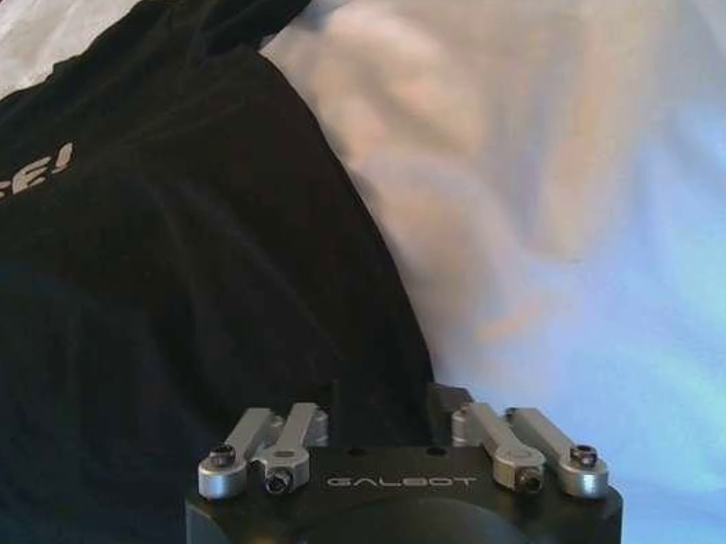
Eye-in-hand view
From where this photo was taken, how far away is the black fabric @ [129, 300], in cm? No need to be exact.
28 cm
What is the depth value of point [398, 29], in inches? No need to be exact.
13 in
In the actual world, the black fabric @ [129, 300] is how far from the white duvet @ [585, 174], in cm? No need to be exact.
23 cm
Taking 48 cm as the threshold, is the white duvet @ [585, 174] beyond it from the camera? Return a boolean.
false
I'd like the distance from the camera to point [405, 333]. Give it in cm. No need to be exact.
24 cm
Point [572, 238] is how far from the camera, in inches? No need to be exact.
9 in
